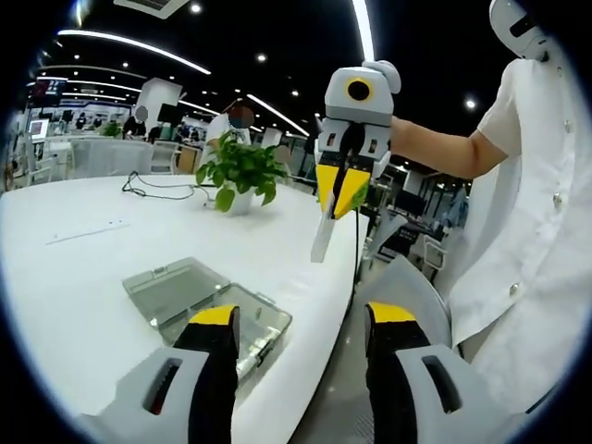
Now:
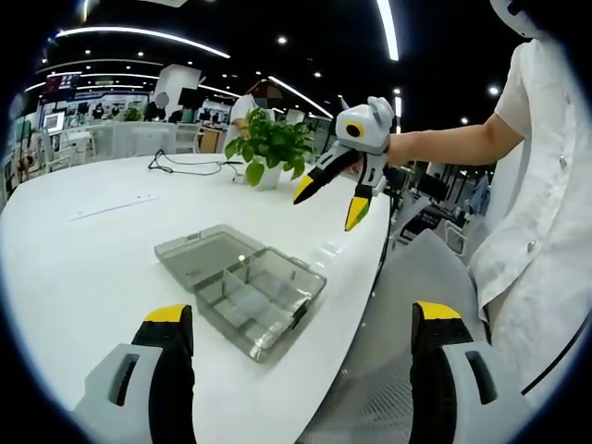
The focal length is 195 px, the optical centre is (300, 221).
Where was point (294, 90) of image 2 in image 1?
[272, 108]
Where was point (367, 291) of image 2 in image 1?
[338, 323]
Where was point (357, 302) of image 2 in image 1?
[327, 335]
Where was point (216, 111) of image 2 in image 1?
[196, 128]
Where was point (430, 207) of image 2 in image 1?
[408, 224]
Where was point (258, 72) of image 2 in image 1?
[237, 90]
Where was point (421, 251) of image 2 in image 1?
[394, 279]
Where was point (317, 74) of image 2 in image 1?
[295, 92]
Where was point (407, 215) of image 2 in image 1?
[384, 234]
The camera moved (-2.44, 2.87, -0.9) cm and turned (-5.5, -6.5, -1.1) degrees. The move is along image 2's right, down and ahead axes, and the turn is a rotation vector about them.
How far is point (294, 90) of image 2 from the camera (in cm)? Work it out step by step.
Same point in image 1: (272, 108)
Lens distortion: too large to triangulate
Estimated depth ≈ 464.0 cm
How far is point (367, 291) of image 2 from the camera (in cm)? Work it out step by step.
Same point in image 1: (338, 323)
Lens distortion: too large to triangulate
Estimated depth ≈ 35.8 cm
